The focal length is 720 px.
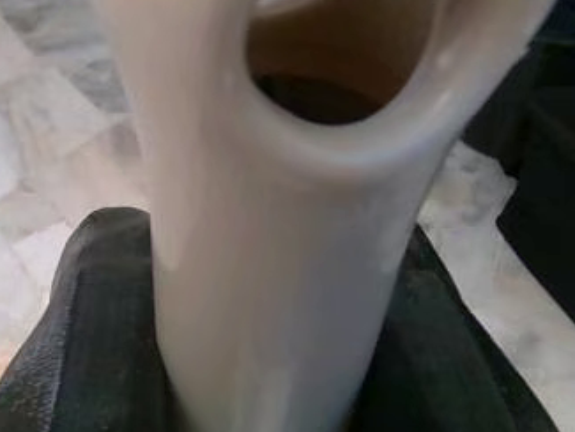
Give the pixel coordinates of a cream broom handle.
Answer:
(294,131)

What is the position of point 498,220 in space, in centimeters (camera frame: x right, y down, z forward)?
(35.2, 0.7, 128.7)

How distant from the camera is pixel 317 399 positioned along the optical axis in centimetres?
6.7

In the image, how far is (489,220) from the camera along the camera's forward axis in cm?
129.1

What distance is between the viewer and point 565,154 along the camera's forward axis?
1.075 m

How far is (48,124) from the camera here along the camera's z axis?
138.9 centimetres

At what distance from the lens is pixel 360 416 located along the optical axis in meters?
0.073

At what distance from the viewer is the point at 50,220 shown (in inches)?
47.34

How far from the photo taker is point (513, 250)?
1.243 meters

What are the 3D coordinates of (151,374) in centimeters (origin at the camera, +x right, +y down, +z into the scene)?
(-1.3, 1.5, 6.6)

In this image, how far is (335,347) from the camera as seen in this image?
0.064m

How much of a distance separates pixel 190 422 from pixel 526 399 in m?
0.032
